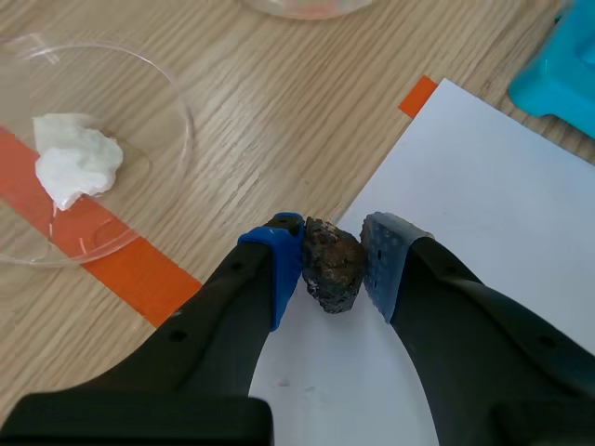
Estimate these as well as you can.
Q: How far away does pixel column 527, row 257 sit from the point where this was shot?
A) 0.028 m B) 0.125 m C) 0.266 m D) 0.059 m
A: B
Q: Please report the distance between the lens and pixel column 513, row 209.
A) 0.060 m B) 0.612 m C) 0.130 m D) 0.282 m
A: C
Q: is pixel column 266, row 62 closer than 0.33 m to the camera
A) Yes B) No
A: A
